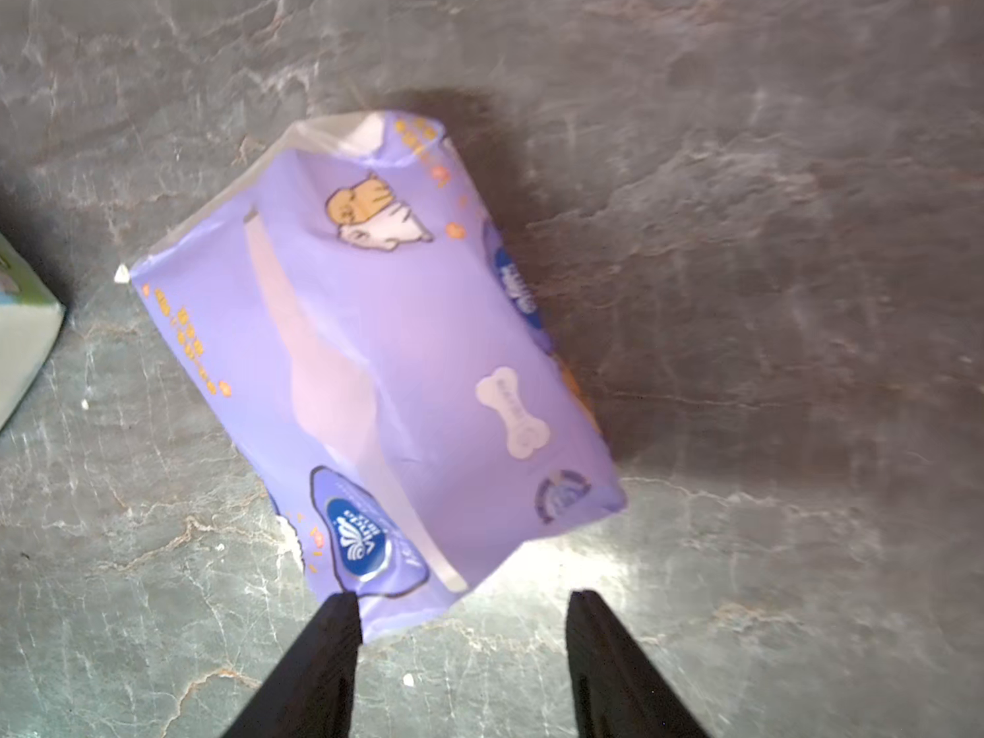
How much more must the gripper move forward for its fingers to be level with the lilac tissue pack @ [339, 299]?

0.049m

Measure how far the lilac tissue pack sits above or below the gripper's centerline in the wrist view.

0.051m up

How should I move, left or right, to get my gripper in line with the lilac tissue pack?

Left

